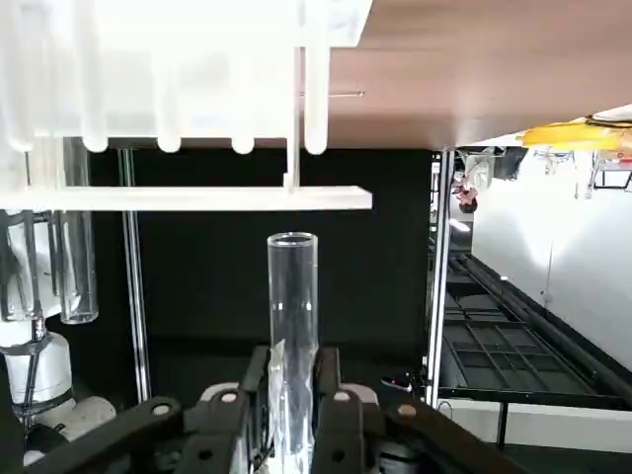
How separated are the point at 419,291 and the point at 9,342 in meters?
1.178

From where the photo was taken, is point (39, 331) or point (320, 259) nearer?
point (39, 331)

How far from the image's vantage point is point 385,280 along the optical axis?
141.2cm

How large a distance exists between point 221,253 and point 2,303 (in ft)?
2.492

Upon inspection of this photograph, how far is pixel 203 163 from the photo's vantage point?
4.581 feet

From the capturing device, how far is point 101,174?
1.318 meters

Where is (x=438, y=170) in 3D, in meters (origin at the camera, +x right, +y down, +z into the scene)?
(0.417, -0.248, 1.318)

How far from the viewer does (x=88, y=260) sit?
208 mm

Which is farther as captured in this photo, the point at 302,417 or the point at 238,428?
the point at 302,417

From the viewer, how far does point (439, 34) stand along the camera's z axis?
22.6 centimetres

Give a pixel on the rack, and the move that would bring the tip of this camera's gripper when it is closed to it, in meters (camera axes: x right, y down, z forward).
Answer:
(197, 80), offset (-0.050, -0.129, 0.028)

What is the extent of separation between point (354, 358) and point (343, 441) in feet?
4.758

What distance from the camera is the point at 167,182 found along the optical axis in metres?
1.418

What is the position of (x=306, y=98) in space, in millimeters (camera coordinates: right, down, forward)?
(-4, -57, 151)

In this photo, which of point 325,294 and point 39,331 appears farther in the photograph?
point 325,294

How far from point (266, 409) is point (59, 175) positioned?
144mm

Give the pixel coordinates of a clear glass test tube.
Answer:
(292, 327)

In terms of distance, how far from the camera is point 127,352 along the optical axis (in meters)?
1.485

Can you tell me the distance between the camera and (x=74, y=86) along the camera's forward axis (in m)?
0.183
